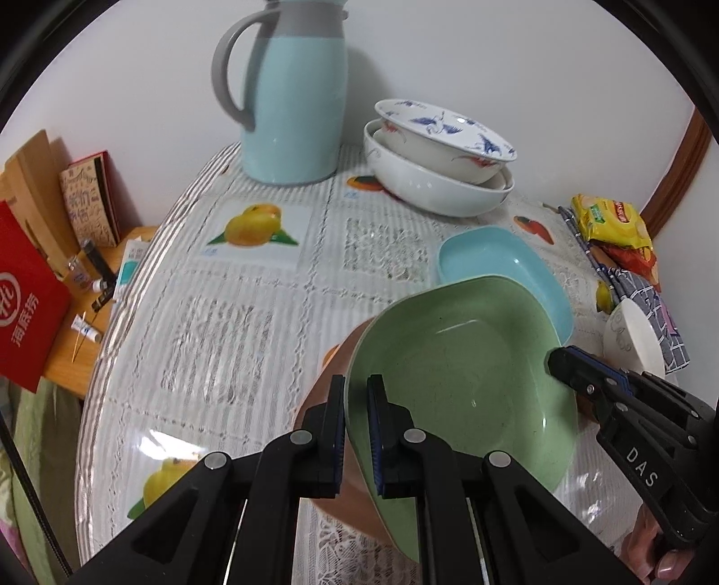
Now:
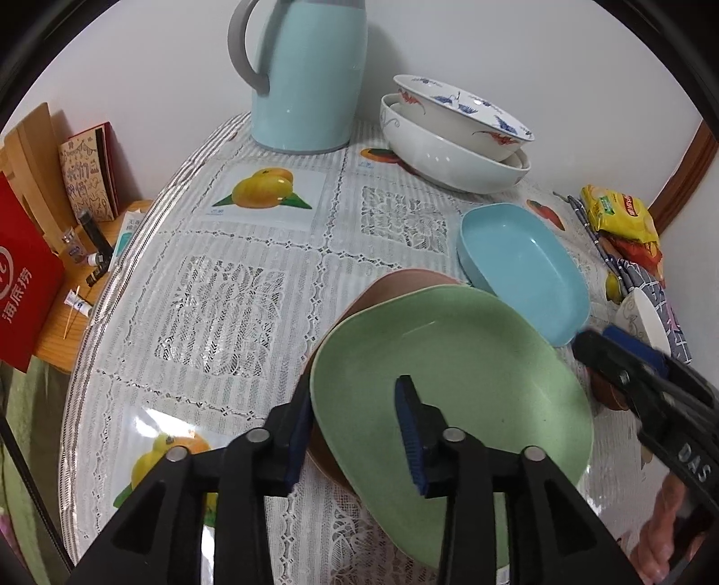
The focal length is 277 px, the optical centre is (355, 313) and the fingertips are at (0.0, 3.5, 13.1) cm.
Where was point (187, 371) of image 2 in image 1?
[190, 401]
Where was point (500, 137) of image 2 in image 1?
[480, 161]
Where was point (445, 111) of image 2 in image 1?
[424, 139]
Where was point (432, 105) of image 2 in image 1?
[411, 134]
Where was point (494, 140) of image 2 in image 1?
[474, 164]
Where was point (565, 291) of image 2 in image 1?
[548, 309]
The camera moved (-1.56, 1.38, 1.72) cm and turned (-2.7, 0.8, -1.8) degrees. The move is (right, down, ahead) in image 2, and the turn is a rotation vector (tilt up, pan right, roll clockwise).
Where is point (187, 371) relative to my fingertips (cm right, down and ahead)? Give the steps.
Same point in image 1: (190, 401)
Lens distortion: too large to triangulate
Depth by eye ≈ 13.8 cm
Right of the camera ≈ -9.8 cm
Down from the camera ≈ 3.4 cm
Offset = (right, down, depth) - fingertips = (-9.8, 3.4, 13.8) - (0.0, 3.5, 13.1) = (-9.8, -0.1, 0.7) cm
Would the fingertips close on that exact spot? no
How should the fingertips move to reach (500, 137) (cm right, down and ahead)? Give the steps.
Same point in image 1: (480, 161)
Lens distortion: too large to triangulate
Depth by eye ≈ 19.9 cm
Right of the camera ≈ 14.0 cm
Down from the camera ≈ -16.9 cm
Offset = (right, down, depth) - fingertips = (14.0, -16.9, 19.9) - (0.0, 3.5, 13.1) = (14.0, -20.4, 6.8) cm
Would the fingertips close on that exact spot? no
